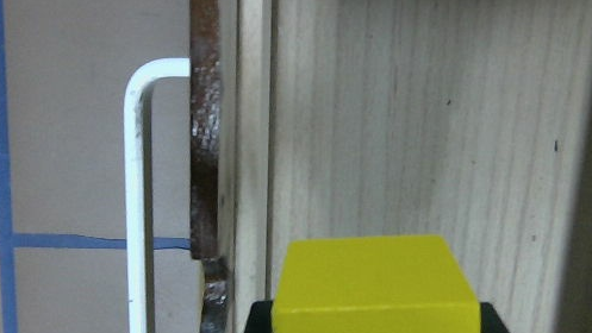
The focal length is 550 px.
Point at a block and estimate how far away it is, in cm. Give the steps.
Position in the image: (376, 319)
Opposite edges: (273, 328), (479, 325)
Size in pixels = √((479 − 273)² + (328 − 325)²) = 206 px
True size ≈ 5.0 cm
Distance from the camera = focal length × true size / size in pixels = 550 × 5.0 / 206 = 13.3 cm
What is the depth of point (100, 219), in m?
0.379
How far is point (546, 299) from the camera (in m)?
0.271
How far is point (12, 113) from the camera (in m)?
0.361
